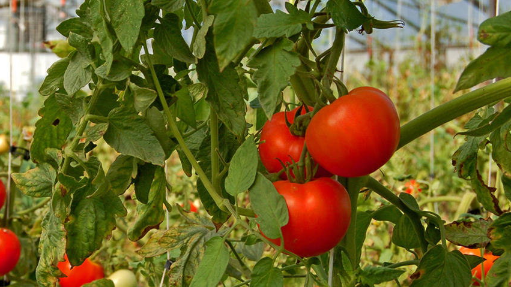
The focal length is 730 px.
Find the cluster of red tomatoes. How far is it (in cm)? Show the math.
Location: (334, 153)
Opposite edges: (285, 248), (368, 87)
Size in the image = sqrt((368 - 285)^2 + (248 - 87)^2) = 181 px
Actual size: about 13.8 cm
Depth = focal length * actual size / size in the image = 730 * 13.8 / 181 = 55.7 cm
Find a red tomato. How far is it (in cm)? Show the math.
Location: (354, 133)
Opposite edges: (314, 159), (395, 107)
Size in the image = sqrt((395 - 314)^2 + (159 - 107)^2) = 96 px
Actual size: about 7.2 cm
Depth = focal length * actual size / size in the image = 730 * 7.2 / 96 = 54.8 cm
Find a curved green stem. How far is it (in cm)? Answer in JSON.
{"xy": [457, 108], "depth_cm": 59.7}
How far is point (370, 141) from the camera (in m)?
0.547
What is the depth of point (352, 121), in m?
0.545
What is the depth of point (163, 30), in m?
0.561
